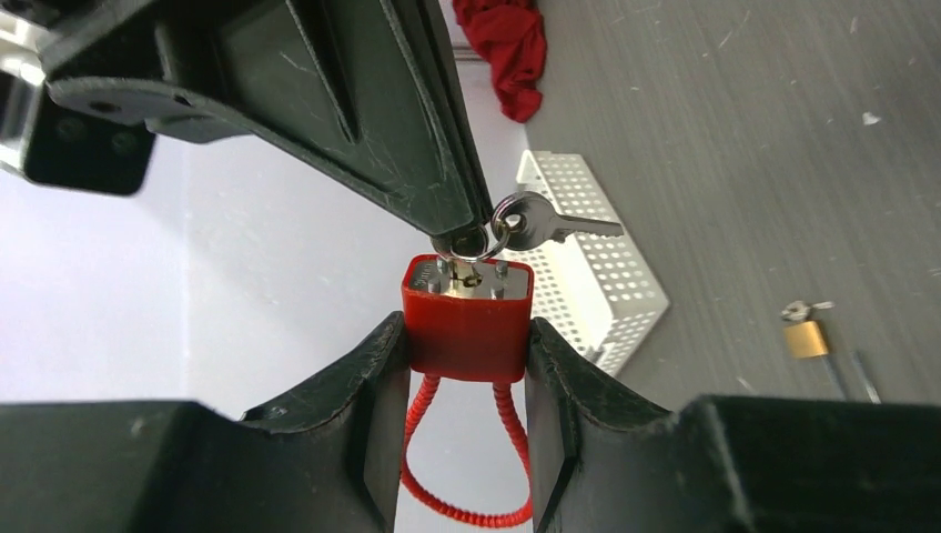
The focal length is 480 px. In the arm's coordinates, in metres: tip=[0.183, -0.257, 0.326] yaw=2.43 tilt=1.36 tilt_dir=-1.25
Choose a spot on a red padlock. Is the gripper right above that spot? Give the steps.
Red padlock: at (467, 321)
Going straight down, the gripper lands: right of the picture
Error right in the picture ≈ 0.024 m (measured in the arm's xy plane; from this camera angle, the point appears left of the landing spot)
Error up in the picture ≈ 0.014 m
Picture right, in the arm's axes = (cos(yaw), sin(yaw)) = (cos(2.43), sin(2.43)) = (-0.757, 0.653)
Picture up, in the arm's axes = (-sin(yaw), cos(yaw)) = (-0.653, -0.757)
Move = error right × picture right + error up × picture up = 0.024 × (-0.757, 0.653) + 0.014 × (-0.653, -0.757) = (-0.027, 0.005) m
New position = tip + move = (0.183, -0.257) + (-0.027, 0.005) = (0.156, -0.252) m
Distance to move = √((-0.027)² + 0.005²) = 0.027 m
Lined up (within 0.02 m)? 0.027 ≥ 0.02, so no
